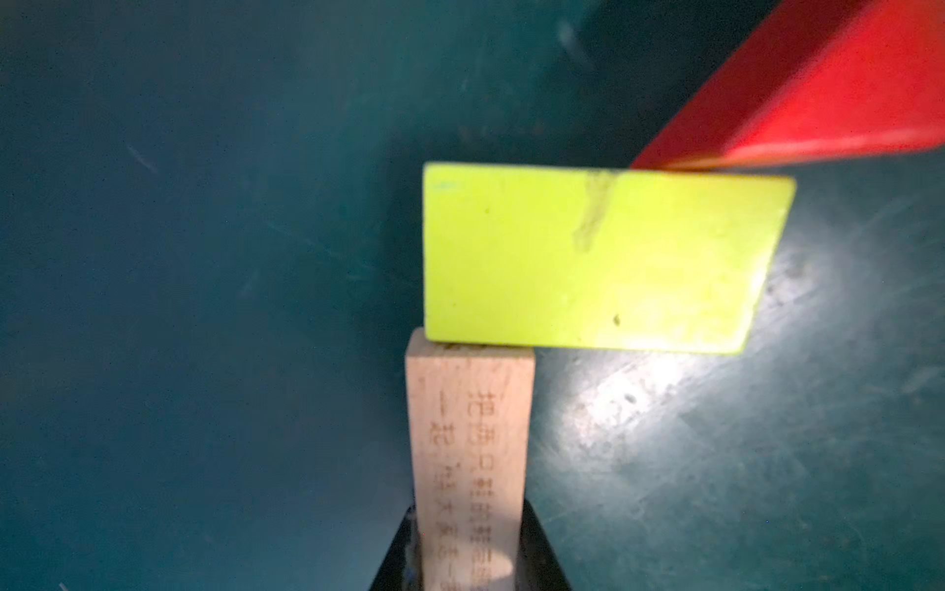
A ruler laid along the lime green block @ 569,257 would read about 5.9 centimeters.
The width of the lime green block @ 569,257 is 2.9 centimeters.
